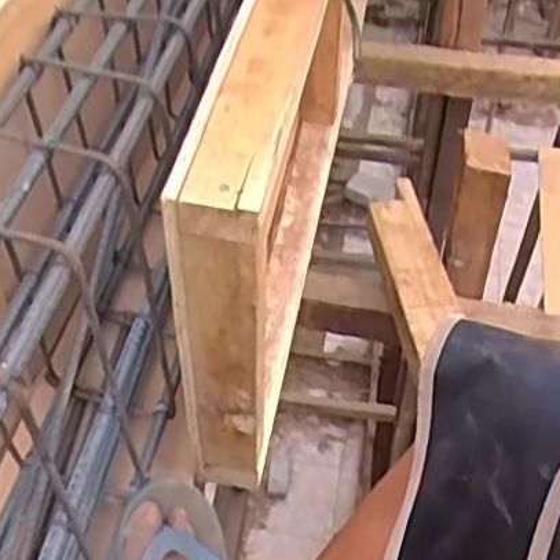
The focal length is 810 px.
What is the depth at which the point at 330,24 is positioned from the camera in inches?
42.23

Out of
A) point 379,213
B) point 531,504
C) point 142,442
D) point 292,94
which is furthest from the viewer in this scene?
point 379,213

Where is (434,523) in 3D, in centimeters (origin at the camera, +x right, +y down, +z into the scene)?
(9.3, 14.7, 49.3)

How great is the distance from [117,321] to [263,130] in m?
0.409

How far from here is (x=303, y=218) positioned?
3.476 ft

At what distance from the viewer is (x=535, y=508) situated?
17.49 inches

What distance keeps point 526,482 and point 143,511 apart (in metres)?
0.384

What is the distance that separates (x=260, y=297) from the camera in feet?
2.025

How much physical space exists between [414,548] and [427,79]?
3.465ft

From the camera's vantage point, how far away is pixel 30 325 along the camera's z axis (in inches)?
20.11

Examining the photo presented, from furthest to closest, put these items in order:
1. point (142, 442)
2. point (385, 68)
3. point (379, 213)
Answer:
point (385, 68)
point (379, 213)
point (142, 442)

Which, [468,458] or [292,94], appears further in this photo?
[292,94]

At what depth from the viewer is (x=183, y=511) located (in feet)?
2.453

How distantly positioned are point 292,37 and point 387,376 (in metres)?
1.502

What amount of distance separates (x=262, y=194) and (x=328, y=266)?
6.935 feet

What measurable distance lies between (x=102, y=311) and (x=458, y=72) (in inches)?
31.08

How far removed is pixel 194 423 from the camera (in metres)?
0.762

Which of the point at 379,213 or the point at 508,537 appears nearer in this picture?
the point at 508,537

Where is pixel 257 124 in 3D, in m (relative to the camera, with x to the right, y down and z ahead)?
(-0.017, -0.120, 0.618)

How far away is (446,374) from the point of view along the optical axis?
1.648ft

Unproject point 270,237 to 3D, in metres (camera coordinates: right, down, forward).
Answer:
(-0.012, -0.054, 1.021)

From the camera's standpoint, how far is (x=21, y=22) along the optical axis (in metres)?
0.730
